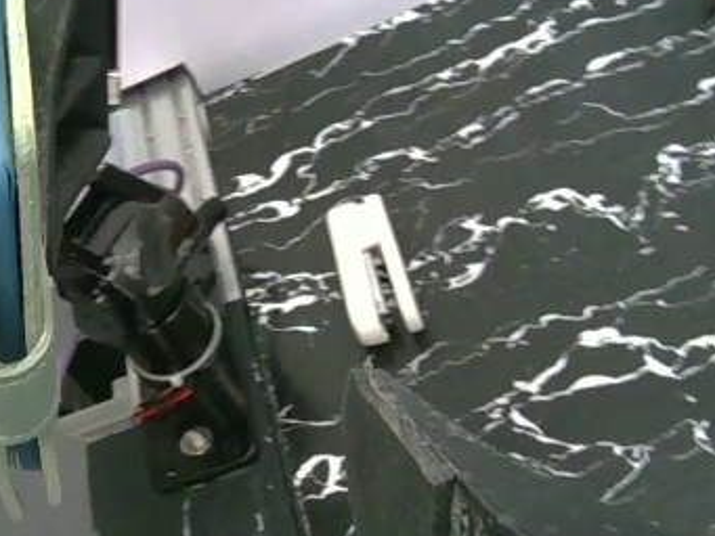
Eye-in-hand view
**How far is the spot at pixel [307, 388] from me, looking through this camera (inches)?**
21.9in.

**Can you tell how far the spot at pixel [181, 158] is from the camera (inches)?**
The depth is 28.8in.

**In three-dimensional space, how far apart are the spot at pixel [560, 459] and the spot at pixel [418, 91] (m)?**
~0.316m

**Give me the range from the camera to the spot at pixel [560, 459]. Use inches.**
Somewhere near 19.1in.

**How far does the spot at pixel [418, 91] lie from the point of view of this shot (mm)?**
Somewhere near 695mm.

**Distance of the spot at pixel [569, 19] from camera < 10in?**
No.

